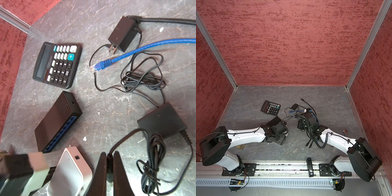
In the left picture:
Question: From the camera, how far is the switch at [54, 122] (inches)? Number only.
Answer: 10.1

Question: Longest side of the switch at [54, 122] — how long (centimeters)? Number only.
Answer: 14.7

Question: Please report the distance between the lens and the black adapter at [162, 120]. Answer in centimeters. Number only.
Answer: 13.9

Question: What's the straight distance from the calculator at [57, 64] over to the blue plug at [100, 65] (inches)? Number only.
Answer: 6.6

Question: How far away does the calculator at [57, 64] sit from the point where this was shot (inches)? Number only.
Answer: 12.3

